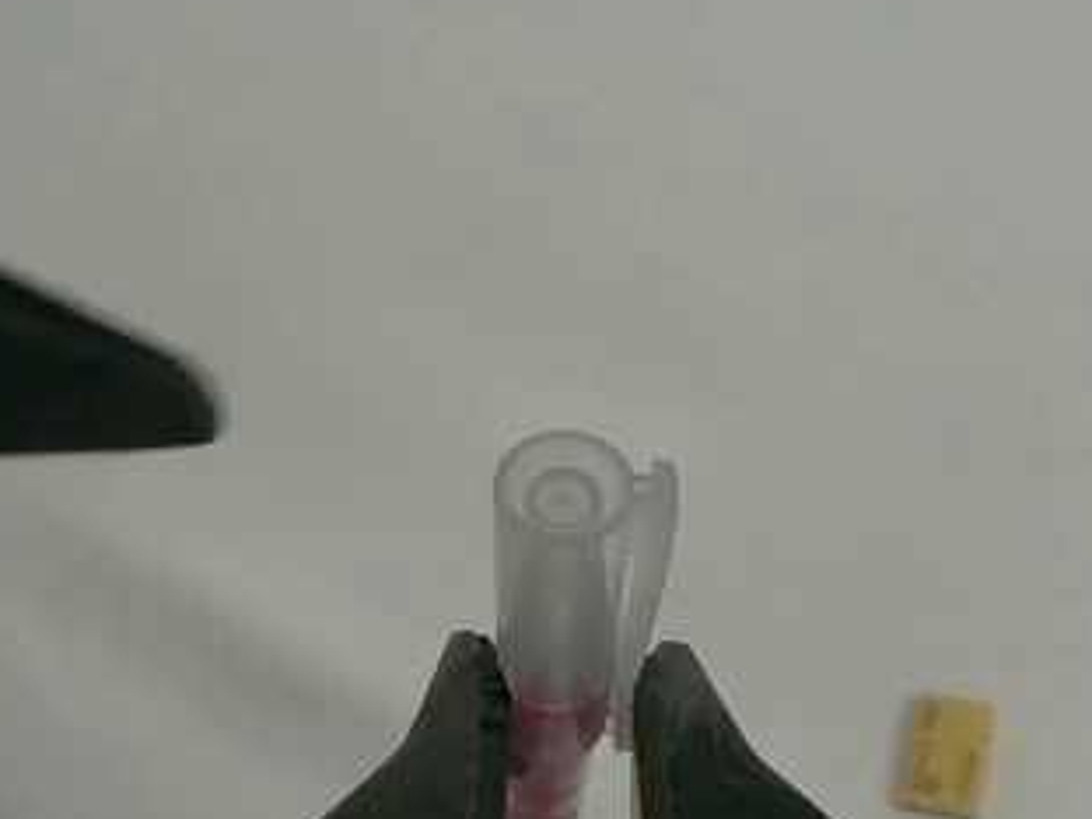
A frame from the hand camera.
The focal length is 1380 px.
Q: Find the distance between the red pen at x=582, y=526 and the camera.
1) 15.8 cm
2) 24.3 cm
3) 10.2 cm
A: 3
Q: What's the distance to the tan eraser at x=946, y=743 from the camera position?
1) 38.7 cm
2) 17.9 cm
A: 1
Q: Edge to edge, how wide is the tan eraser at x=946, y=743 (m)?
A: 0.024 m.
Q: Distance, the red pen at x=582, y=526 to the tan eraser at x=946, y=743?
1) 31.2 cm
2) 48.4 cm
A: 1
